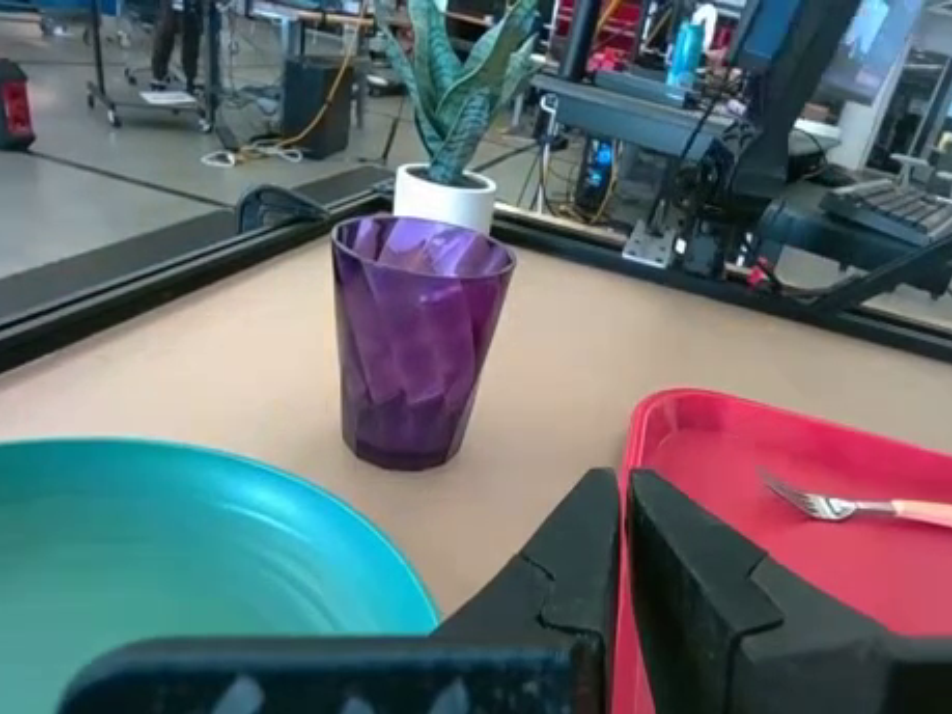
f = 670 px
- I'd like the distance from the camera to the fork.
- I'd estimate 0.421 m.
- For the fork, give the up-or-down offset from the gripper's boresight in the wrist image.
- Offset is 0.166 m down.
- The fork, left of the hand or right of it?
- Right, I think.
